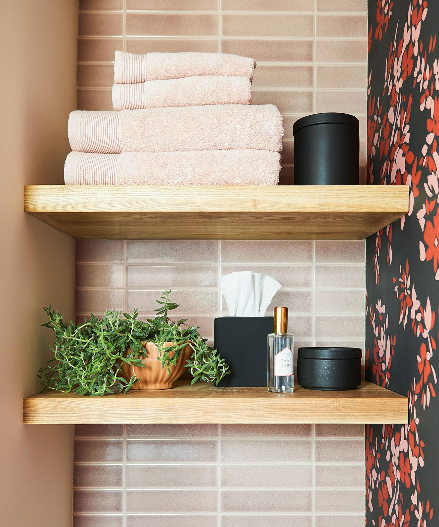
The black tissue box at 244,348 lies at roughly 145 cm from the camera.
A straight line from the black tissue box at 244,348 to the glass perfume bottle at 280,354 would be 8 cm long.
The estimated depth of the glass perfume bottle at 280,354 from the camera is 142 cm.
Measured in 3D, the distance from the large folded pink towel at 178,129 to the black cylindrical canister at 327,149 is 28 cm.
As the crow flies, the orange ceramic pot at 155,369 to the tin lid at 325,120 is 57 cm.
The camera depth at pixel 169,140 is 139 cm.
